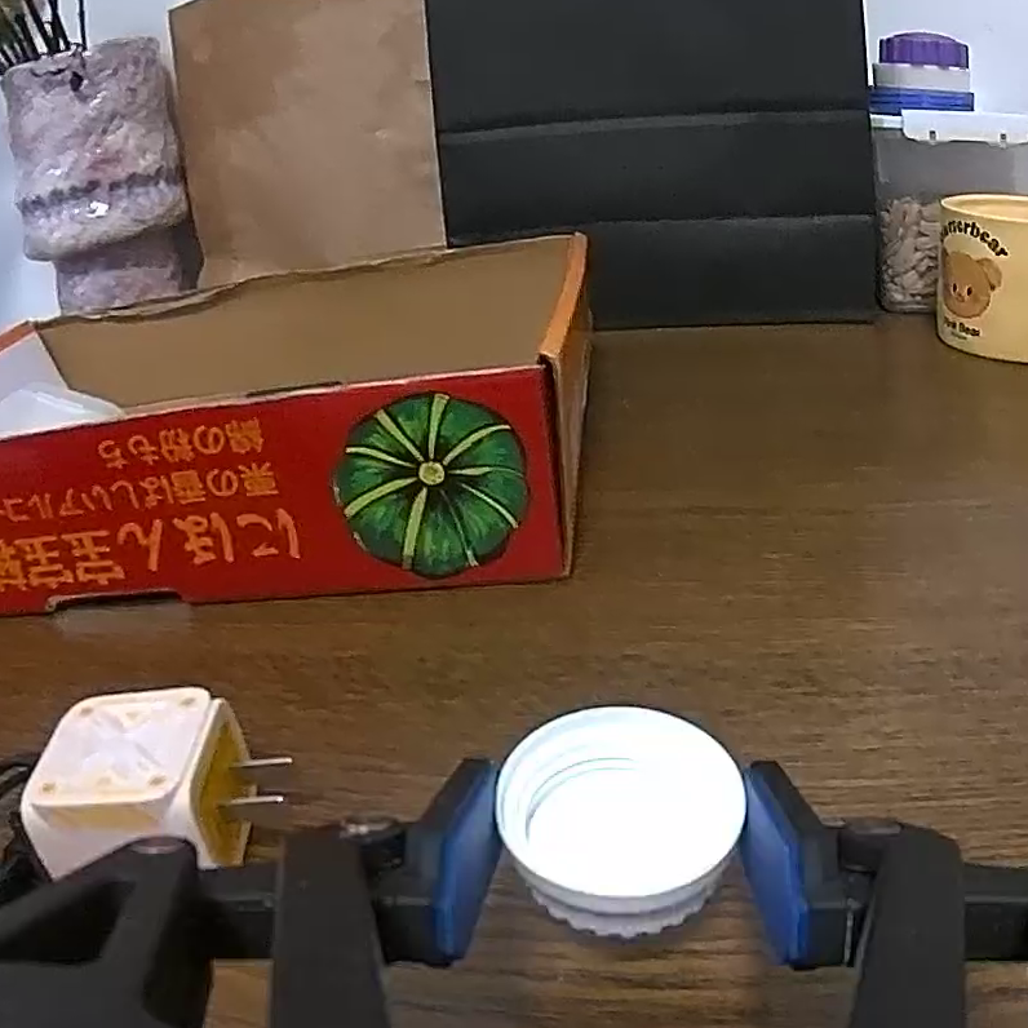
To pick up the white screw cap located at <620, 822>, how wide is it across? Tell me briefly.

3.5 cm wide.

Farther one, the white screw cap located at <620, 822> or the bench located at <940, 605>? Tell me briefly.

The bench is farther.

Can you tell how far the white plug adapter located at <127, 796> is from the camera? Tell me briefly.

It's roughly 17.2 cm from the lens.

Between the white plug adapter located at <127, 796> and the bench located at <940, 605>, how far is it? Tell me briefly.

Somewhere around 22.1 cm.

